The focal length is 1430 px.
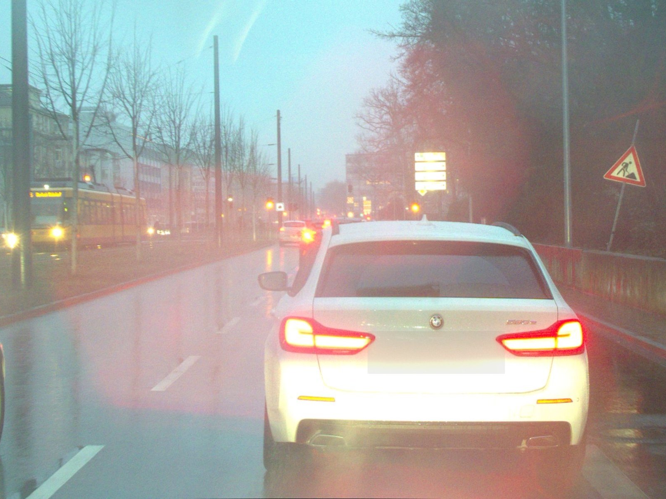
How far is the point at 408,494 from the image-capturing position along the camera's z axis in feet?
23.0

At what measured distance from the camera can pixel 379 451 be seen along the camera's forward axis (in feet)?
23.2

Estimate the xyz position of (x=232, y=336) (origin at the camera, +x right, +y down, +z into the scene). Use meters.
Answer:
(-0.50, 0.43, 7.07)

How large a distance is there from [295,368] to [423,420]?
69cm

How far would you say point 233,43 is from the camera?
16843 millimetres

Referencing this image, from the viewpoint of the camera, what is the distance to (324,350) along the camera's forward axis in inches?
280

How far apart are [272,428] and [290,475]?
248mm

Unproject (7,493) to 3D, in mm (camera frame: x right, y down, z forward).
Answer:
(-1763, 1318, 7703)

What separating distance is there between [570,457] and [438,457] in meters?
0.65

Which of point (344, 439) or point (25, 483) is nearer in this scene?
point (344, 439)

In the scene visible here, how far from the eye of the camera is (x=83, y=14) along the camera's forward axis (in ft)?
54.9

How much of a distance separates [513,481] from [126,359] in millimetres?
1995

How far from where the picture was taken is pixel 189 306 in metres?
7.12

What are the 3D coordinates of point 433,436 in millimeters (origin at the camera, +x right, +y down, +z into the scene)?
(492, 914, 7033)

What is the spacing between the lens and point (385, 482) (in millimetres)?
7035

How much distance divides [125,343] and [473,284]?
5.74ft

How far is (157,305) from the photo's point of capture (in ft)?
22.8

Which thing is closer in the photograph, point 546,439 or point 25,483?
point 546,439

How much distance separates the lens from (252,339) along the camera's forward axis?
7.16m

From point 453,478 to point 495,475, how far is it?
0.23 m
